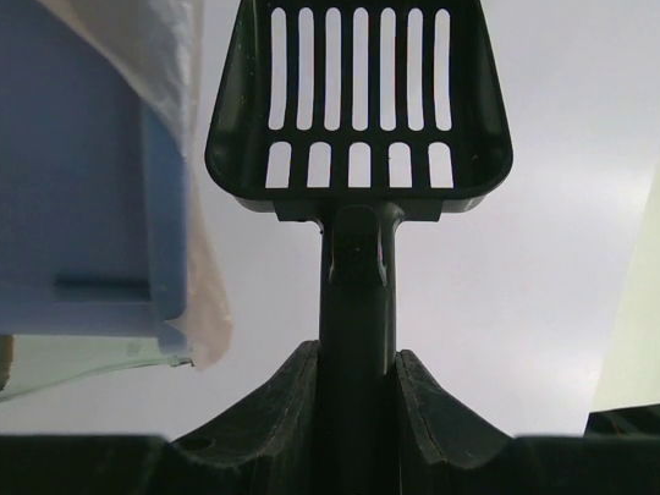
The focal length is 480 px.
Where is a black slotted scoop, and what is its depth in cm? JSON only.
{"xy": [318, 131], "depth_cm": 18.7}
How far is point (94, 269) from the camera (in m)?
0.130
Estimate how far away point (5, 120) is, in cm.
10.1
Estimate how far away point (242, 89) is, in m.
0.178
